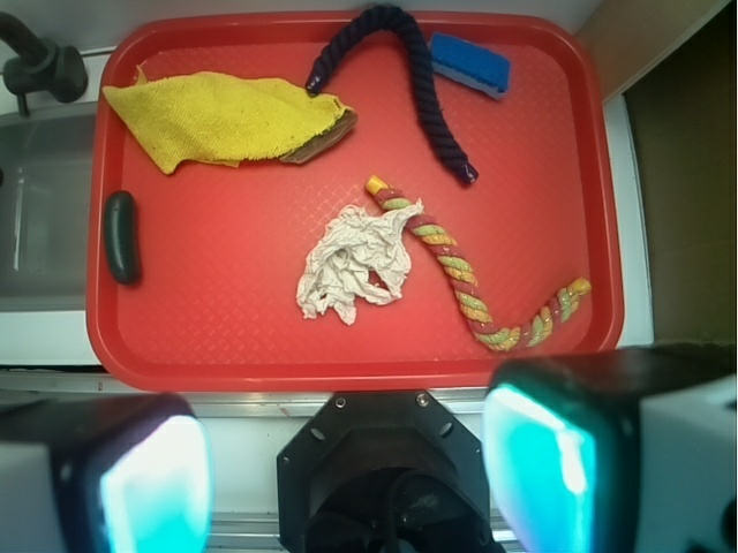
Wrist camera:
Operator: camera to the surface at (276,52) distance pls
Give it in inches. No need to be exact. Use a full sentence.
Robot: The depth of the surface at (276,52) is 12in.
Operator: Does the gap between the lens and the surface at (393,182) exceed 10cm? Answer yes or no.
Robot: Yes
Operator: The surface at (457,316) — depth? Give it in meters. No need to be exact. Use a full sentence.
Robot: Looking through the camera, the surface at (457,316) is about 0.29m away.
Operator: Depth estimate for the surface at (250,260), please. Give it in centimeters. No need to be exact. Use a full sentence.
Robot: The estimated depth of the surface at (250,260) from the camera is 29cm.
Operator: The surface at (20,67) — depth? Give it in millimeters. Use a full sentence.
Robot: The distance from the camera to the surface at (20,67) is 272mm.
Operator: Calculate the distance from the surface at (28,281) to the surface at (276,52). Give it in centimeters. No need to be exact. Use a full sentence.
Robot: The straight-line distance between the surface at (28,281) and the surface at (276,52) is 28cm.
